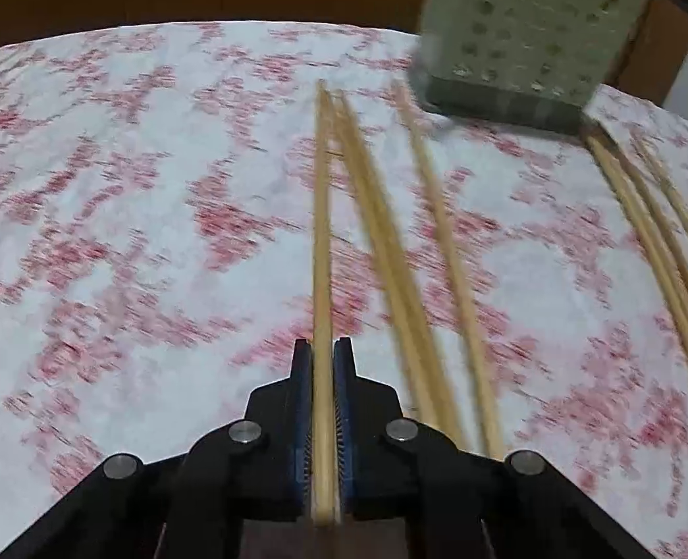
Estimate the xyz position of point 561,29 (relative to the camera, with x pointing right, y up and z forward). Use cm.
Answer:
(13.4, 14.5, 18.4)

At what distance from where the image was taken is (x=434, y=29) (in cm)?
20.4

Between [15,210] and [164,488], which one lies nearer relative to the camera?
[164,488]

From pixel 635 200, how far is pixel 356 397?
242 mm

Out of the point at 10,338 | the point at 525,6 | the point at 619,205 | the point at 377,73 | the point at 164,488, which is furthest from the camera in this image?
the point at 377,73

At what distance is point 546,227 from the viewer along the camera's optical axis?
0.190m

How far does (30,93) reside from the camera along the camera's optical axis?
206 millimetres

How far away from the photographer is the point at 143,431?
112 mm

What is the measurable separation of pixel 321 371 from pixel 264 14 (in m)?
1.405

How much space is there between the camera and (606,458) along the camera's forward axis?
4.88 inches

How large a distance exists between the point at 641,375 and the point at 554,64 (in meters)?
0.189

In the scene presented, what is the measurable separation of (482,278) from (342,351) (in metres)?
0.080

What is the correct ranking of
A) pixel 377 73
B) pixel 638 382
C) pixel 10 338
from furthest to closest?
pixel 377 73
pixel 638 382
pixel 10 338

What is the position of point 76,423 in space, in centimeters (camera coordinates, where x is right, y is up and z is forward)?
(-8.7, -5.0, 10.7)

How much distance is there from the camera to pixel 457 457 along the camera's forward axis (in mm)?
74

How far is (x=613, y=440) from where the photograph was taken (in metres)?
0.128

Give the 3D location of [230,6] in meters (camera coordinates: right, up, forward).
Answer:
(-0.377, 0.914, 1.106)

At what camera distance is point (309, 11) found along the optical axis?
115.2cm

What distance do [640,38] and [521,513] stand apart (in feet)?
6.322

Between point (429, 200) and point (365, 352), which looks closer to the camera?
point (365, 352)

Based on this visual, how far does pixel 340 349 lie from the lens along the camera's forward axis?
0.116m

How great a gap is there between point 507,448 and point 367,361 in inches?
2.35
